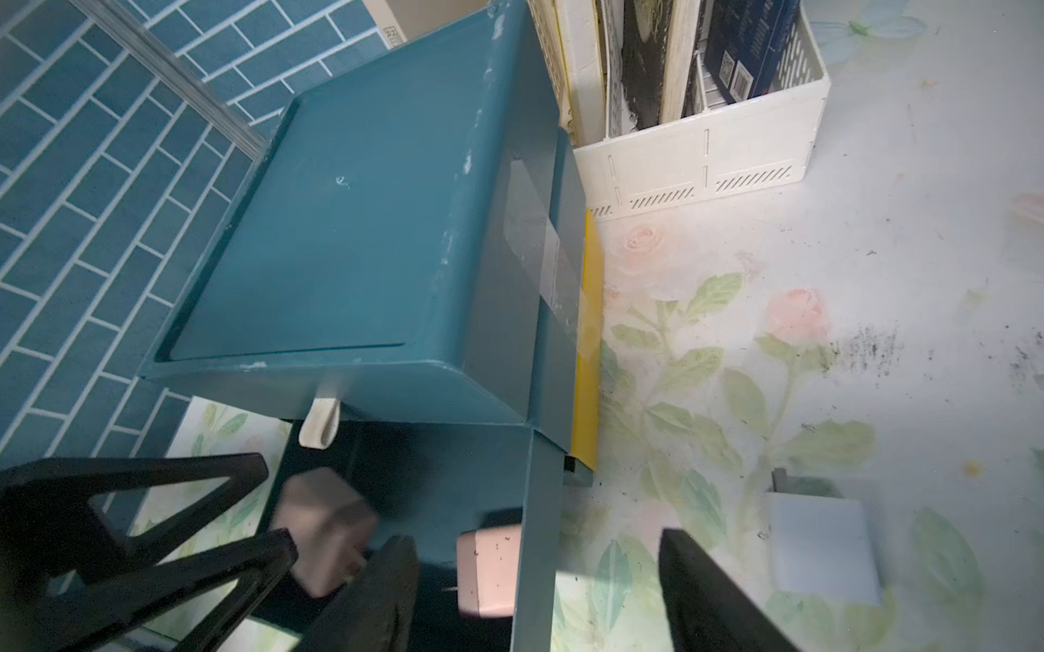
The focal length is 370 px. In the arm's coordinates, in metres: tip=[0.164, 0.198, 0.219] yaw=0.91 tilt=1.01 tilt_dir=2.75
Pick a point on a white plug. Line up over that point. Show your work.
White plug: pixel (820, 544)
Spot straight below the gripper: (639, 547)
Gap right in the picture ≈ 0.107 m
Gap up in the picture ≈ 0.002 m
Picture right, in the arm's axes = (cos(yaw), sin(yaw)) = (cos(0.91), sin(0.91)) = (0.614, 0.790)
Picture up, in the arm's axes = (-sin(yaw), cos(yaw)) = (-0.790, 0.614)
Move = gap right × picture right + gap up × picture up = 0.107 × (0.614, 0.790) + 0.002 × (-0.790, 0.614) = (0.064, 0.086) m
Target = tip + move = (0.164, 0.198) + (0.064, 0.086) = (0.228, 0.284) m
Length of the move = √(0.064² + 0.086²) = 0.107 m
Lined up to begin with (within 0.02 m)? 0.107 ≥ 0.02, so no
